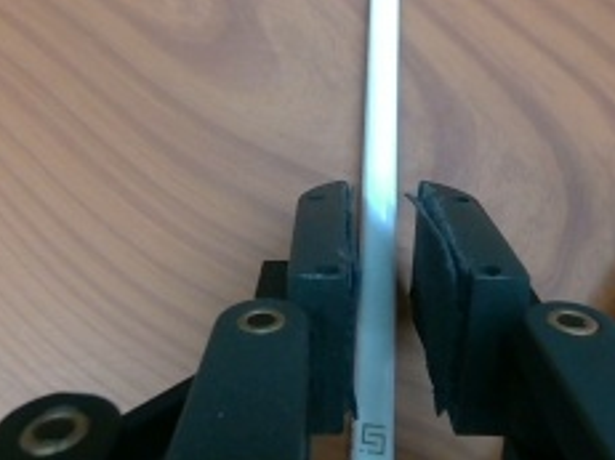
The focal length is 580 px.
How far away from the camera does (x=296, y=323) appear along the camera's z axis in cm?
7.1

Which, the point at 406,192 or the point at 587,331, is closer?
the point at 587,331

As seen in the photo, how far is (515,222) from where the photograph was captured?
11.9 centimetres

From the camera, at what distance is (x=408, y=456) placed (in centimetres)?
10.8

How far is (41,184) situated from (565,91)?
0.112 metres

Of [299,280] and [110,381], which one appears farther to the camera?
[110,381]

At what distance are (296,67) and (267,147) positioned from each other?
19 mm

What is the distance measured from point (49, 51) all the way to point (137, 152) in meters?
0.028

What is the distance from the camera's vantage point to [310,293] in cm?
7.6

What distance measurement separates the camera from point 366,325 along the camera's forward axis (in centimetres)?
9.4

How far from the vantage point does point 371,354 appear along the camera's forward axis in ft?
0.305

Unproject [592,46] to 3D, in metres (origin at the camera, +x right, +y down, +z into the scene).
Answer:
(0.066, -0.043, 0.129)

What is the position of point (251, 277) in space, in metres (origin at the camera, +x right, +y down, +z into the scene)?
(-0.011, 0.009, 0.112)

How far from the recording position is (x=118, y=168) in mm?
114

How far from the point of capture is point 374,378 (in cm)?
9.2

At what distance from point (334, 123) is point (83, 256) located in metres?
0.056

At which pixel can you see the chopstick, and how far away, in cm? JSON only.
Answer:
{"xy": [382, 91], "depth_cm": 12.1}

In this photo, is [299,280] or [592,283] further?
[592,283]
